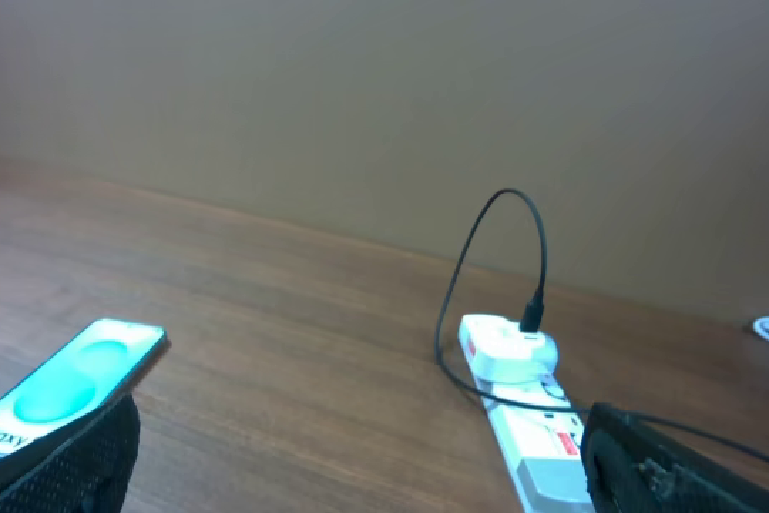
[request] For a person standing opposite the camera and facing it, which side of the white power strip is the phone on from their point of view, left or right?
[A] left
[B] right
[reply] B
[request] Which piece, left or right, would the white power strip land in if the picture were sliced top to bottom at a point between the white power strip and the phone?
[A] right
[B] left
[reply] A
